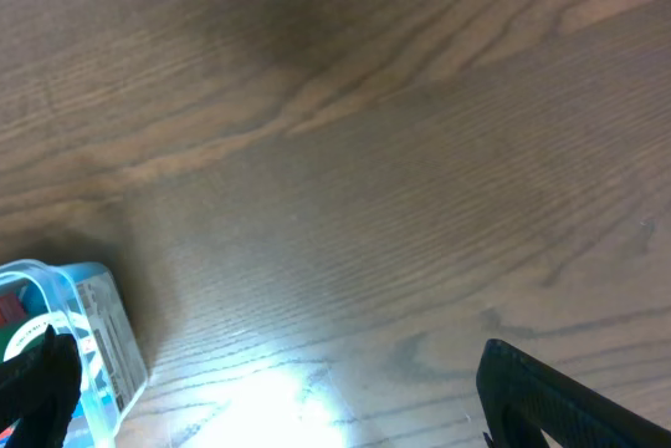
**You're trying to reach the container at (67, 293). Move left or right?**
Left.

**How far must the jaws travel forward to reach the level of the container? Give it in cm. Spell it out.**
Fourteen centimetres.

